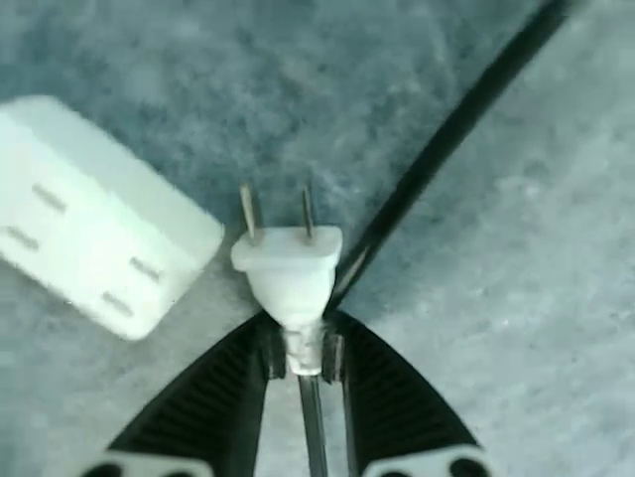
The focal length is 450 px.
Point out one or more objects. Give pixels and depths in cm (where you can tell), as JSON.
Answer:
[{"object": "white held plug", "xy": [289, 266], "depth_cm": 9.1}, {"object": "black cable", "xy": [446, 139]}]

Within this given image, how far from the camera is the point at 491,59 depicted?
0.082 metres

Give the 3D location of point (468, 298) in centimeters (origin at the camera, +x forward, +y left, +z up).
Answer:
(10.6, -3.3, -1.4)

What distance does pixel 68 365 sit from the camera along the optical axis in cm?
12.6

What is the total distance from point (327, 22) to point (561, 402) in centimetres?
11.0

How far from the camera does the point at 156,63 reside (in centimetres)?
8.7

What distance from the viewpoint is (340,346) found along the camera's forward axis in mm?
106

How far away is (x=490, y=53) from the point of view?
0.082 meters

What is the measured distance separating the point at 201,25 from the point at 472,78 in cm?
5.1

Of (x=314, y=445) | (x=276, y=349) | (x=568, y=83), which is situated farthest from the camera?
(x=314, y=445)

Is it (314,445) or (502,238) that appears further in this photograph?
(314,445)

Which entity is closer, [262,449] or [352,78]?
[352,78]

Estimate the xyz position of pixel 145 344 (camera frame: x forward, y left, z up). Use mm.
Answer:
(121, 49, -28)

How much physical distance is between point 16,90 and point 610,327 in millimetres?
142

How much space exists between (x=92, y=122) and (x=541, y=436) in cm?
13.8

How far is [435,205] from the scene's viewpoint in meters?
0.096

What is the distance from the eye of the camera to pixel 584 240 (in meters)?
0.098

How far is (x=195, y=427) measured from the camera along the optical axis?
8.4 cm
